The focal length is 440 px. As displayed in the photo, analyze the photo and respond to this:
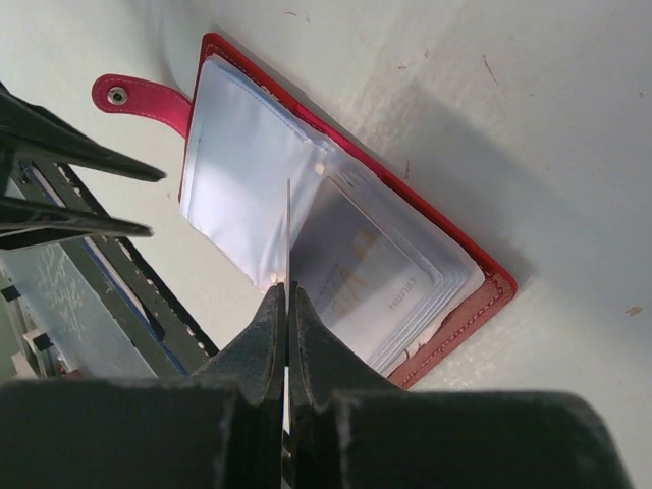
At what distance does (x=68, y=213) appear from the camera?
165mm

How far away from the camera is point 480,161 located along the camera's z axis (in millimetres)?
136

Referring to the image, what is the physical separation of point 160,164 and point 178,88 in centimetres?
5.8

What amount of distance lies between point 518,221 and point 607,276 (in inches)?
1.07

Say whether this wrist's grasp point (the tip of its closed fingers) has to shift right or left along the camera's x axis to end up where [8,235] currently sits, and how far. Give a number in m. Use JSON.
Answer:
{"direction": "left", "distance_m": 0.114}

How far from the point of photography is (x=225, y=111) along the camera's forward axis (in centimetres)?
18.5

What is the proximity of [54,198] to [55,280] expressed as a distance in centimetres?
17.5

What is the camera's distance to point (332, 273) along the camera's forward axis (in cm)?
17.4

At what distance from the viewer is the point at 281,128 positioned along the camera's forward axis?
170 mm

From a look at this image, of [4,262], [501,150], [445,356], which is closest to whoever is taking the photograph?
[501,150]

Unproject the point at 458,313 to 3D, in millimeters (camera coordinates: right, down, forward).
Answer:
(46, 24, 158)

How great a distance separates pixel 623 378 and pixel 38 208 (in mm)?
205

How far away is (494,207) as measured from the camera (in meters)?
0.139

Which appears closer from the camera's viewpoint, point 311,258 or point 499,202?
point 499,202

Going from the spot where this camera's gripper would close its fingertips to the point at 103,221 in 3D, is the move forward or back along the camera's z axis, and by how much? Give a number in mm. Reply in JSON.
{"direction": "forward", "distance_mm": 23}

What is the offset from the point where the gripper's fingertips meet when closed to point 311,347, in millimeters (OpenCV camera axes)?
(10, 4, -58)

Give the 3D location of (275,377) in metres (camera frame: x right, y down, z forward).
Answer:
(-0.009, 0.023, 0.075)

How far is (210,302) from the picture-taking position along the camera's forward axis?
11.31 inches

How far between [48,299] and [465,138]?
674mm

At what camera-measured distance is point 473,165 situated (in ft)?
0.452

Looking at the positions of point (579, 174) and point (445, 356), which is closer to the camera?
point (579, 174)

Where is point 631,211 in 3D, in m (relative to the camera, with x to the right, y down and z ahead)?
(0.077, -0.008, 0.117)

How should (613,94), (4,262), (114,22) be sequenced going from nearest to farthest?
(613,94) → (114,22) → (4,262)

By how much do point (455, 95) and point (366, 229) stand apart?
51mm

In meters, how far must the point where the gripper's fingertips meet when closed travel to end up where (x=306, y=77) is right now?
0.081

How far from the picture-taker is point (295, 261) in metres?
0.187
